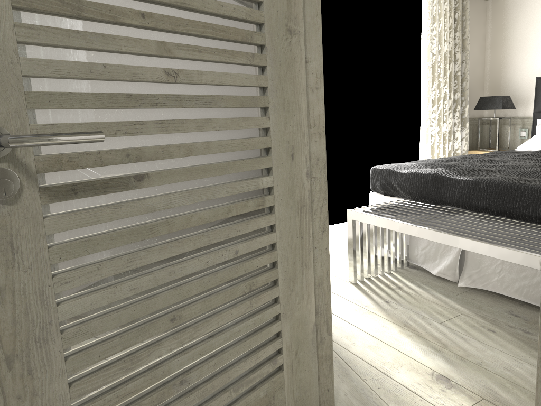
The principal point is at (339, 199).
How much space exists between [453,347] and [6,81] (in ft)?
7.47

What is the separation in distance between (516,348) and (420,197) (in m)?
1.47

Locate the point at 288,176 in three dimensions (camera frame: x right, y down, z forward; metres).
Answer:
(-0.18, -0.08, 1.63)

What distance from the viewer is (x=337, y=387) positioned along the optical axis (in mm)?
2154

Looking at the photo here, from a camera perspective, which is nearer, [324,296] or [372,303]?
[324,296]

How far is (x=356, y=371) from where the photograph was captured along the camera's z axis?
7.50ft

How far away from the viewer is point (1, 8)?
88 centimetres

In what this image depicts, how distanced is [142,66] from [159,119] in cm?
14

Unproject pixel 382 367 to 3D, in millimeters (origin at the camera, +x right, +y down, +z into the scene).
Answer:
(215, 841, 2318)

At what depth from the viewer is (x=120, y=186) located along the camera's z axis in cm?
111

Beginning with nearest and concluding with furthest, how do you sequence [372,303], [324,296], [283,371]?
[283,371] → [324,296] → [372,303]

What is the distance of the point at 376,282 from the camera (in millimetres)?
3468

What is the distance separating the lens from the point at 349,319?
2.86 m

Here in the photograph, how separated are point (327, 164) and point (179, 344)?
12.9ft

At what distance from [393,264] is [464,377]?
1542mm

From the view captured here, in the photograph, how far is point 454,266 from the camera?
338cm

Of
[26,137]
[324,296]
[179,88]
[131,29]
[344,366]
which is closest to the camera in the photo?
[26,137]

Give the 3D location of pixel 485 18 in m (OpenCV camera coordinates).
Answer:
(1.97, -2.45, 6.25)

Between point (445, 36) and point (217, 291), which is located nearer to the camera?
point (217, 291)

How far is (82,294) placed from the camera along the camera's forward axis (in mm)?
1073

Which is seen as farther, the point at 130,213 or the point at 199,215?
the point at 199,215

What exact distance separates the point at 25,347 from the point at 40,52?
61 cm

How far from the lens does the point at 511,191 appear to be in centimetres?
301
